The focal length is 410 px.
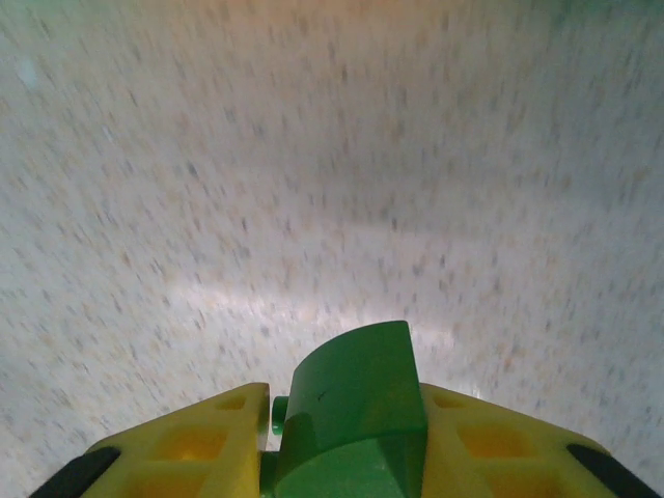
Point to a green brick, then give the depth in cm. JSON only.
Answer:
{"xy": [353, 384], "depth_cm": 8.4}

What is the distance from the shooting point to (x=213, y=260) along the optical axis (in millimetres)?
171

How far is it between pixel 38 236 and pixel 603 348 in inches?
9.58

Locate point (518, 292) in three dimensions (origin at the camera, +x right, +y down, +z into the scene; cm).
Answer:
(7.3, 1.5, 15.9)

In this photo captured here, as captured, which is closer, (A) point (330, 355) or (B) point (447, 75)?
(A) point (330, 355)

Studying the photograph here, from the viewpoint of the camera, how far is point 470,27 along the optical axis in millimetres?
133

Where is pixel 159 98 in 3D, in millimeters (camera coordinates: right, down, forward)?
(-66, -59, 153)

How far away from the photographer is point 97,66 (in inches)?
5.97

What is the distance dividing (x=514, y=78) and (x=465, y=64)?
1.7cm

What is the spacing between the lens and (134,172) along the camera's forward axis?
16.3 cm

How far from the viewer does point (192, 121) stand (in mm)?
154

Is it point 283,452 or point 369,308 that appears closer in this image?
point 283,452

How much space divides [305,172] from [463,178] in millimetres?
59

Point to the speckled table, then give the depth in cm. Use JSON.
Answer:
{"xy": [332, 156], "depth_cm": 15.2}

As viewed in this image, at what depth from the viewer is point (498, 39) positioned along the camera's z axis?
0.438 ft

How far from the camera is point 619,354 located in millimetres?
162

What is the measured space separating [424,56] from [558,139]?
0.180 feet

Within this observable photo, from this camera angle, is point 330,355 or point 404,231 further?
point 404,231

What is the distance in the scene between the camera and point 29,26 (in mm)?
150
